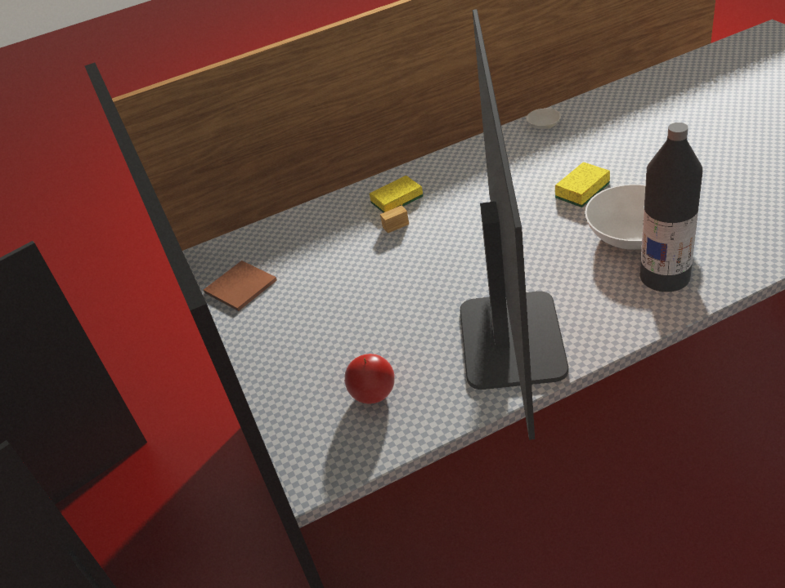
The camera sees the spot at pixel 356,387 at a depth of 1.32 m.
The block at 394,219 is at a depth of 1.70 m.
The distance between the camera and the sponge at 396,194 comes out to 1.76 m.
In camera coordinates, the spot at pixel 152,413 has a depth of 2.60 m.
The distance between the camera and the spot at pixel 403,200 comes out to 1.76 m.
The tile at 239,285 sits 1.64 m from the camera.
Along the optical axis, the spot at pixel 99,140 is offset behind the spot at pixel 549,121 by 2.14 m.
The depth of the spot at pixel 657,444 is 2.21 m.
